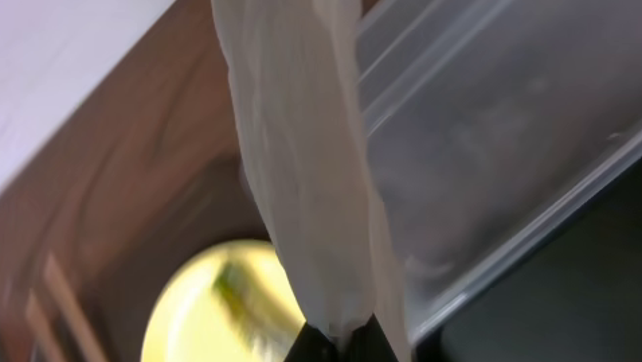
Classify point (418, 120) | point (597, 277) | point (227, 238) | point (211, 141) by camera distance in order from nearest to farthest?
point (597, 277) < point (418, 120) < point (227, 238) < point (211, 141)

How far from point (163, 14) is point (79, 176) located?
17.3 cm

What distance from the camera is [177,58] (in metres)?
0.395

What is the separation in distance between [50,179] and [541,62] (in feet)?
1.470

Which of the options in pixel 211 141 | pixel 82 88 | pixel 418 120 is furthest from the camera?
pixel 82 88

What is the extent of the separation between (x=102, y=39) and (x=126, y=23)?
2.5 centimetres

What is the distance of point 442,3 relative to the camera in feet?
1.006

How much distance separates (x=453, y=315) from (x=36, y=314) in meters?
0.388

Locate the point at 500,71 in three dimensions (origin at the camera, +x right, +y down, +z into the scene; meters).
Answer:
(0.119, -0.072, 0.285)

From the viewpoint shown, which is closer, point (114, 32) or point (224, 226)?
point (224, 226)

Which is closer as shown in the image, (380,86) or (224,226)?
(380,86)

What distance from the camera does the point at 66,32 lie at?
0.364m

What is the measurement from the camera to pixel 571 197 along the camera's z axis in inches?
10.17

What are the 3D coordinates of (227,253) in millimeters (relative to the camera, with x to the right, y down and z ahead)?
(-71, 55, 334)

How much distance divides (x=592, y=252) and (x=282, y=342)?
21.2 cm

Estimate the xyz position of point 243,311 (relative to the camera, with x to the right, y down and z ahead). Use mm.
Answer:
(-58, 98, 329)

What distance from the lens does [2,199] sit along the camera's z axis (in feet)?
1.498

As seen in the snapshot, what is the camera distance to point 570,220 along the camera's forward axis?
0.843 ft

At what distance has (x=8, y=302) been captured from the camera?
44.0cm

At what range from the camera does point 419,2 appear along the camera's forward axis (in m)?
0.313

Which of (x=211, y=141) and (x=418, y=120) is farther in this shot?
(x=211, y=141)

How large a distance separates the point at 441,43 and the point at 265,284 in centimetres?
21.3

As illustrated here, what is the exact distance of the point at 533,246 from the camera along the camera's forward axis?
0.263m
